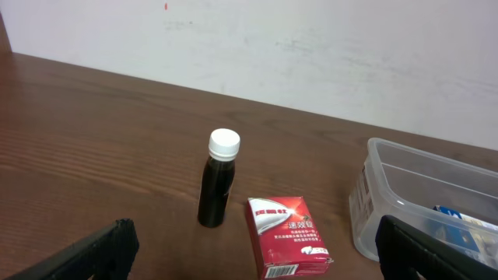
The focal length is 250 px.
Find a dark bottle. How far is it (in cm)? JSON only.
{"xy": [219, 174], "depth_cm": 25.1}
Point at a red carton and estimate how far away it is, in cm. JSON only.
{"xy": [291, 253], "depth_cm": 24.0}
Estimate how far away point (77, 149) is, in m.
0.355
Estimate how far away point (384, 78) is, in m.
0.552
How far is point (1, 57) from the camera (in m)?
0.555
